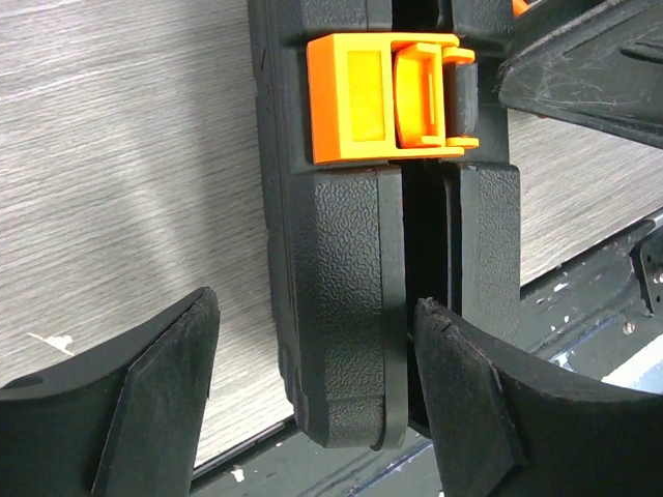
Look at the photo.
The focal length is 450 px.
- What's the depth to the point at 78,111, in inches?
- Around 8.9 inches.
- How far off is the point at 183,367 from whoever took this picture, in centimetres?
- Approximately 11.0 centimetres.
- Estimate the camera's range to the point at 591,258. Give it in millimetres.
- Approximately 384 millimetres.
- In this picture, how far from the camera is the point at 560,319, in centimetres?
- Looks like 37.2 centimetres.
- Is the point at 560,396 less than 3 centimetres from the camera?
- no
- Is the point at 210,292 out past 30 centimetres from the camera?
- no
